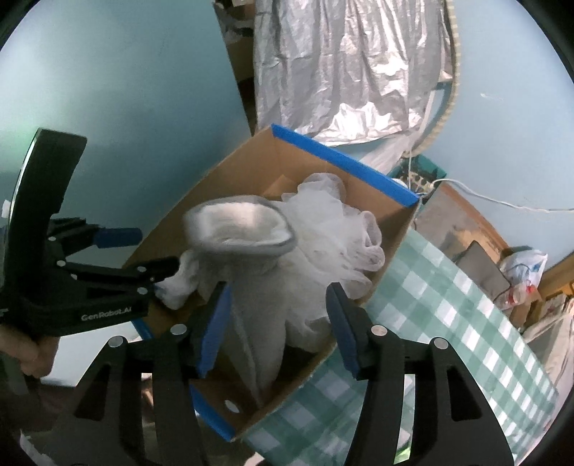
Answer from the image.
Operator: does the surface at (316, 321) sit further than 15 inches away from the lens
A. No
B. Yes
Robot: A. No
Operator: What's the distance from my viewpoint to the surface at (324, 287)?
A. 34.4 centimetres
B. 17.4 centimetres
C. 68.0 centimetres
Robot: B. 17.4 centimetres
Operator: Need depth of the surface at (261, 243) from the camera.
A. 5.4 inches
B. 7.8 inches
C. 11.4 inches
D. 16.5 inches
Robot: A. 5.4 inches
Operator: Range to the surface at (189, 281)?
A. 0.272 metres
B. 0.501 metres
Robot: A. 0.272 metres
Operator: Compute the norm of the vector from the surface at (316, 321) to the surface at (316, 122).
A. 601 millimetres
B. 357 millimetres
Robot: B. 357 millimetres
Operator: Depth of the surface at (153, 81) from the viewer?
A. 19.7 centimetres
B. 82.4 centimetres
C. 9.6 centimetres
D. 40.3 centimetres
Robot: A. 19.7 centimetres
